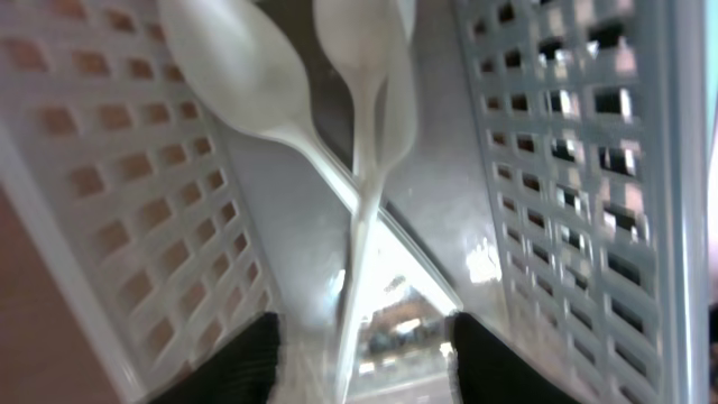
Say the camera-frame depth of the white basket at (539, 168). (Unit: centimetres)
11.7 centimetres.
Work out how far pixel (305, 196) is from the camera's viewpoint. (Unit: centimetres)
15.8 centimetres.
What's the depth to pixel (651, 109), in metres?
0.071 metres.
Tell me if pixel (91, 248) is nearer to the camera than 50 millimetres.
No.
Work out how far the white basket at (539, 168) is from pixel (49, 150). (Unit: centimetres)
12.9 centimetres.
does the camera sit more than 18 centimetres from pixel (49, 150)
No.
